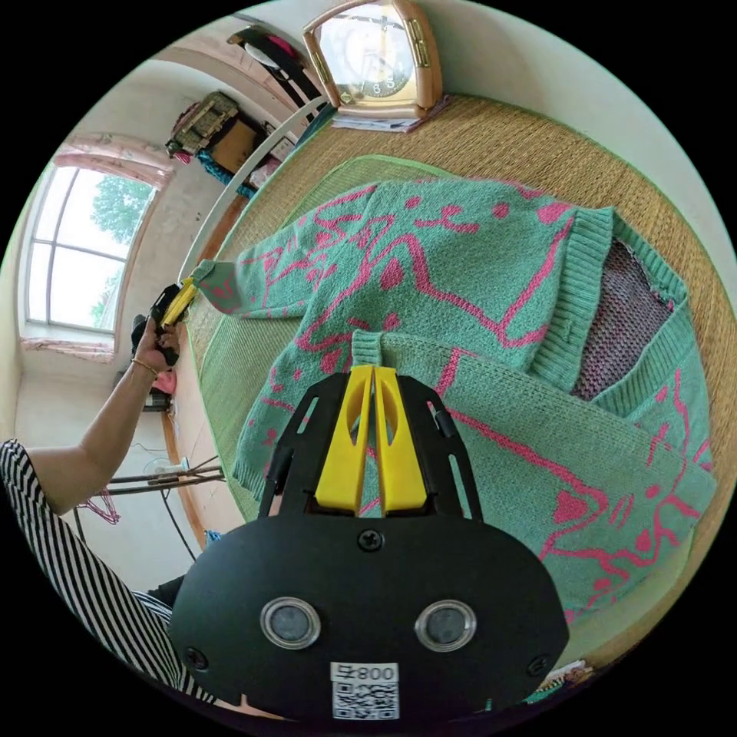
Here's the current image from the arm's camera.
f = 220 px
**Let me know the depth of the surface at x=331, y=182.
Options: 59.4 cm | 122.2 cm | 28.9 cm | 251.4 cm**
28.9 cm

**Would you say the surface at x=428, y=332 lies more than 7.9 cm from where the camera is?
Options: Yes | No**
Yes

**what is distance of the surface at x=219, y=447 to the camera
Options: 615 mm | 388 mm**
388 mm

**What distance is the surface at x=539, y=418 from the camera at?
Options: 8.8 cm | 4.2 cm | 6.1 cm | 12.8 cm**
12.8 cm

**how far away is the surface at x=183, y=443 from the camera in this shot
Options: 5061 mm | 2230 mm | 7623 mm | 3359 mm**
2230 mm

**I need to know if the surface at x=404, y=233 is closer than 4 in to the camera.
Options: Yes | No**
No

